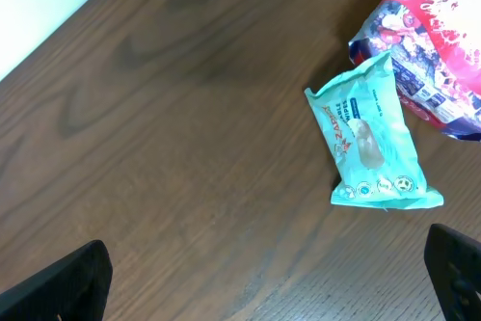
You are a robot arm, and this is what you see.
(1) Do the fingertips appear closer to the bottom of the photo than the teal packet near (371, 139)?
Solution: Yes.
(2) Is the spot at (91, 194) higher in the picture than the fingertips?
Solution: Yes.
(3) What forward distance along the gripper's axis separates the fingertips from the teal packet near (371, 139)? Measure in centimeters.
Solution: Approximately 15.3 cm.
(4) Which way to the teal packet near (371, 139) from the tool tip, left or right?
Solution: Right.
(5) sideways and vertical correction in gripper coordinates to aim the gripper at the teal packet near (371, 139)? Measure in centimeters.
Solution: 8.7 cm to the right, then 2.5 cm down.
